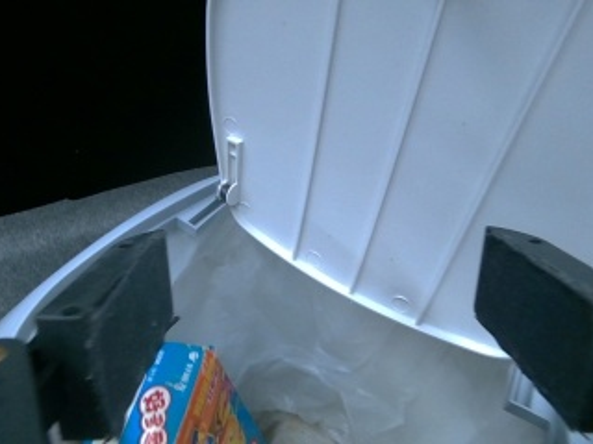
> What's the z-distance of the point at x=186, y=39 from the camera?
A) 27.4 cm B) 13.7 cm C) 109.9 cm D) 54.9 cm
C
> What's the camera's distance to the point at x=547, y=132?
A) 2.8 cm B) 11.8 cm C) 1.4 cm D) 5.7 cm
B
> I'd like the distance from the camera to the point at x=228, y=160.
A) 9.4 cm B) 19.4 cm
B
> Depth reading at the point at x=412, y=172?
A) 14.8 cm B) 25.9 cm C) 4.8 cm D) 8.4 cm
A
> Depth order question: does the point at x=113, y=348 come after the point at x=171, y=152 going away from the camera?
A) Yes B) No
B
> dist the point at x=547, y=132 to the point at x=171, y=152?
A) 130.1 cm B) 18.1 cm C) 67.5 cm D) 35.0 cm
A
